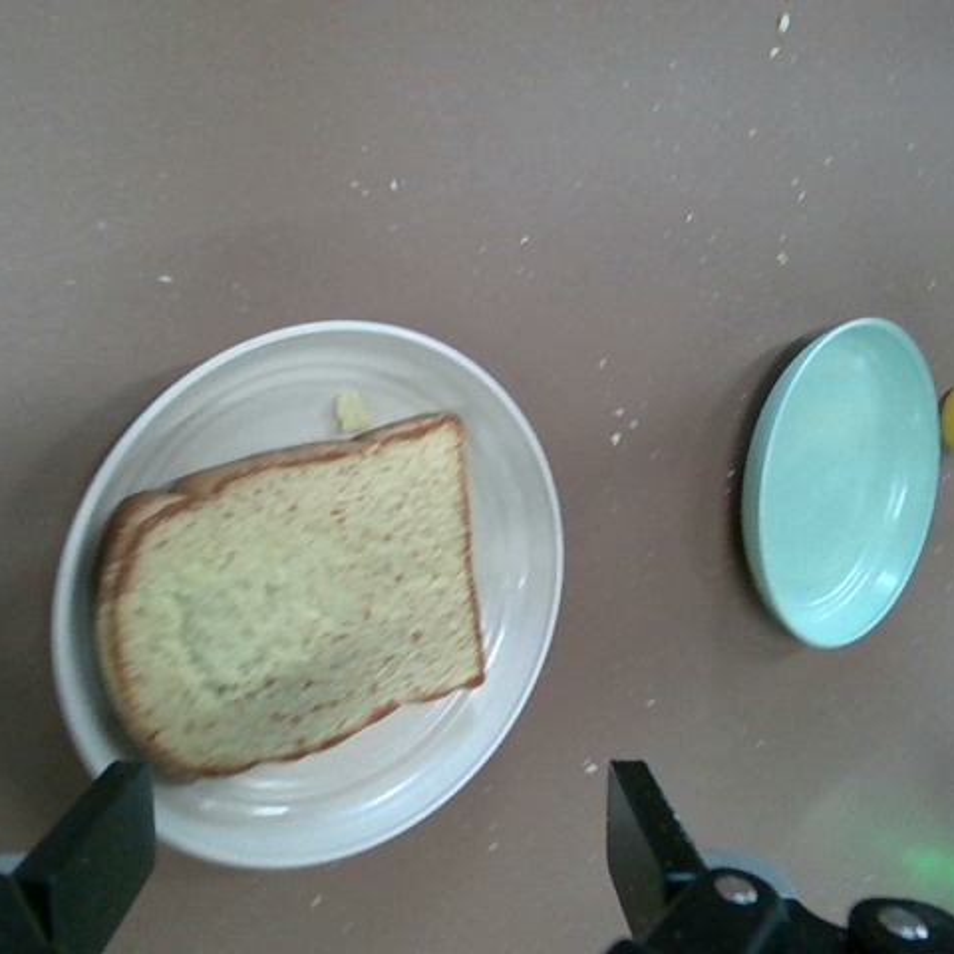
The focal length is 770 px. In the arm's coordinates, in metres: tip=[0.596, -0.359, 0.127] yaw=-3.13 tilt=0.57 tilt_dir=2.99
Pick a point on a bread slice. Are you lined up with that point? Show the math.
Bread slice: pixel (295, 595)
Going straight down, the gripper lands at: (221, 626)
Gap right in the image: about 0.027 m
Gap up in the image: about 0.006 m
Image right, in the arm's axes = (cos(yaw), sin(yaw)) = (cos(-3.13), sin(-3.13)) = (-1.000, -0.012)
Image up, in the arm's axes = (-sin(yaw), cos(yaw)) = (0.012, -1.000)
Move = gap right * image right + gap up * image up = 0.027 * (-1.000, -0.012) + 0.006 * (0.012, -1.000) = (-0.027, -0.006) m
Goal = tip + move = (0.596, -0.359) + (-0.027, -0.006) = (0.569, -0.365) m
Length of the move = sqrt((-0.027)^2 + (-0.006)^2) = 0.028 m
Lined up (within 0.02 m)? 0.028 >= 0.02, so no
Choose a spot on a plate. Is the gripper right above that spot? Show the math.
Plate: pixel (267, 390)
Going straight down, the gripper lands at: (221, 626)
Gap right in the image: about 0.026 m
Gap up in the image: about 0.078 m
Image right, in the arm's axes = (cos(yaw), sin(yaw)) = (cos(-3.13), sin(-3.13)) = (-1.000, -0.012)
Image up, in the arm's axes = (-sin(yaw), cos(yaw)) = (0.012, -1.000)
Move = gap right * image right + gap up * image up = 0.026 * (-1.000, -0.012) + 0.078 * (0.012, -1.000) = (-0.025, -0.078) m
Goal = tip + move = (0.596, -0.359) + (-0.025, -0.078) = (0.571, -0.437) m
Length of the move = sqrt((-0.025)^2 + (-0.078)^2) = 0.082 m
Lined up (within 0.02 m)? 0.082 >= 0.02, so no
